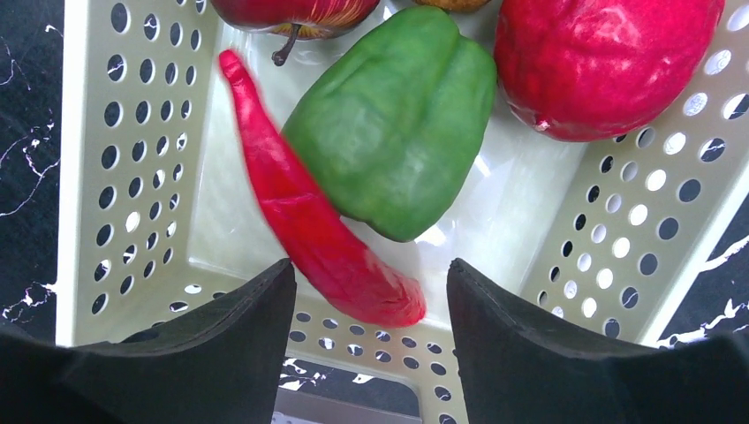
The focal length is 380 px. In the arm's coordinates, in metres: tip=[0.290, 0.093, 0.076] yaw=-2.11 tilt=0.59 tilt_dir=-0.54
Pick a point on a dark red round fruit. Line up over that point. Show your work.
Dark red round fruit: pixel (610, 61)
Spot straight below the gripper: (355, 261)
Gap right in the picture ~ 0.083 m
Gap up in the picture ~ 0.072 m
Picture right, in the arm's axes = (cos(yaw), sin(yaw)) = (cos(-2.11), sin(-2.11)) = (-0.513, -0.858)
Picture up, in the arm's axes = (-sin(yaw), cos(yaw)) = (0.858, -0.513)
Move = gap right * picture right + gap up * picture up = 0.083 * (-0.513, -0.858) + 0.072 * (0.858, -0.513) = (0.019, -0.108) m
Target = tip + move = (0.290, 0.093) + (0.019, -0.108) = (0.309, -0.015) m
Length of the move = sqrt(0.019**2 + (-0.108)**2) = 0.110 m
Lined up to begin with (within 0.02 m)? 0.110 >= 0.02, so no
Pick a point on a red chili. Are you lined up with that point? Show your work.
Red chili: pixel (309, 221)
Spot straight below the gripper: (355, 261)
Gap right in the picture ~ -0.015 m
Gap up in the picture ~ 0.020 m
Picture right, in the arm's axes = (cos(yaw), sin(yaw)) = (cos(-2.11), sin(-2.11)) = (-0.513, -0.858)
Picture up, in the arm's axes = (-sin(yaw), cos(yaw)) = (0.858, -0.513)
Move = gap right * picture right + gap up * picture up = -0.015 * (-0.513, -0.858) + 0.020 * (0.858, -0.513) = (0.025, 0.003) m
Target = tip + move = (0.290, 0.093) + (0.025, 0.003) = (0.315, 0.096) m
Length of the move = sqrt(0.025**2 + 0.003**2) = 0.025 m
Lined up (within 0.02 m)? 0.025 >= 0.02, so no
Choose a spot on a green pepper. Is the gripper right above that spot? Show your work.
Green pepper: pixel (397, 124)
Spot straight below the gripper: (355, 261)
Gap right in the picture ~ 0.016 m
Gap up in the picture ~ 0.051 m
Picture right, in the arm's axes = (cos(yaw), sin(yaw)) = (cos(-2.11), sin(-2.11)) = (-0.513, -0.858)
Picture up, in the arm's axes = (-sin(yaw), cos(yaw)) = (0.858, -0.513)
Move = gap right * picture right + gap up * picture up = 0.016 * (-0.513, -0.858) + 0.051 * (0.858, -0.513) = (0.036, -0.040) m
Target = tip + move = (0.290, 0.093) + (0.036, -0.040) = (0.326, 0.053) m
Length of the move = sqrt(0.036**2 + (-0.040)**2) = 0.054 m
Lined up (within 0.02 m)? 0.054 >= 0.02, so no
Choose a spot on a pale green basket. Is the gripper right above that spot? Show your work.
Pale green basket: pixel (133, 177)
Spot straight below the gripper: (355, 261)
Gap right in the picture ~ -0.085 m
Gap up in the picture ~ 0.032 m
Picture right, in the arm's axes = (cos(yaw), sin(yaw)) = (cos(-2.11), sin(-2.11)) = (-0.513, -0.858)
Picture up, in the arm's axes = (-sin(yaw), cos(yaw)) = (0.858, -0.513)
Move = gap right * picture right + gap up * picture up = -0.085 * (-0.513, -0.858) + 0.032 * (0.858, -0.513) = (0.071, 0.057) m
Target = tip + move = (0.290, 0.093) + (0.071, 0.057) = (0.361, 0.150) m
Length of the move = sqrt(0.071**2 + 0.057**2) = 0.091 m
Lined up (within 0.02 m)? 0.091 >= 0.02, so no
